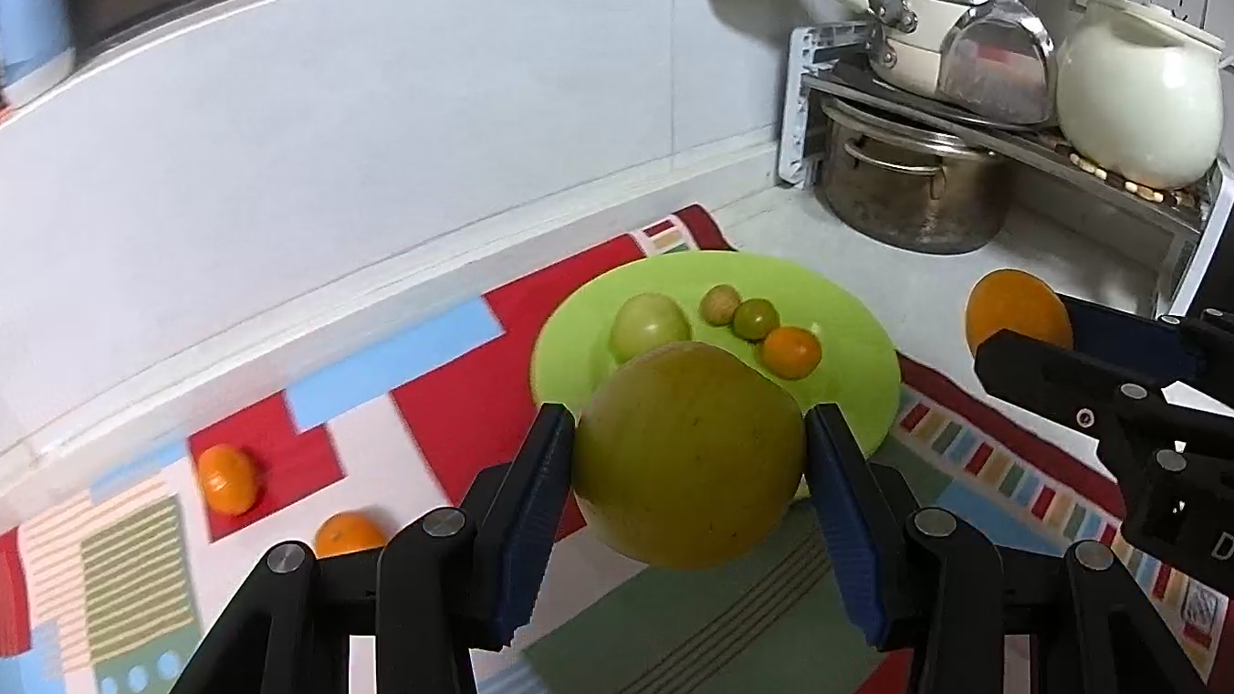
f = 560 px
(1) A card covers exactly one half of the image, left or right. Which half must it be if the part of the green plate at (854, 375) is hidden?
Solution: right
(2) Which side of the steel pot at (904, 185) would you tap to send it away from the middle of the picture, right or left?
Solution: left
